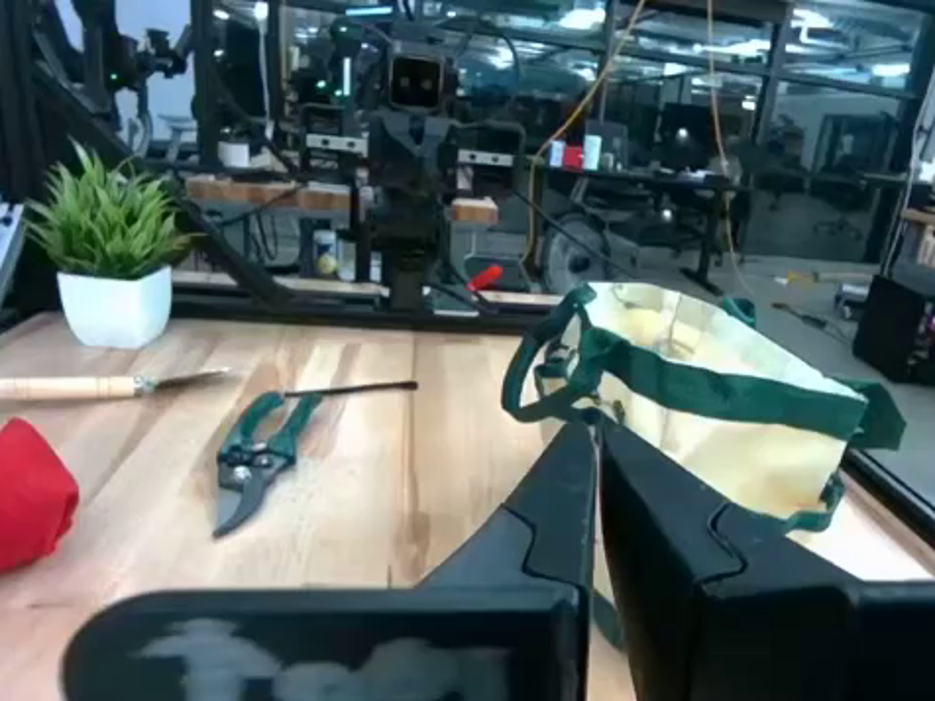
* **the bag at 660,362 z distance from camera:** 26.7 centimeters
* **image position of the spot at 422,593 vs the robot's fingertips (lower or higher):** lower
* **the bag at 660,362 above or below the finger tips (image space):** above
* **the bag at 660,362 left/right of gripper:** right
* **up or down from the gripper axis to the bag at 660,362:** down
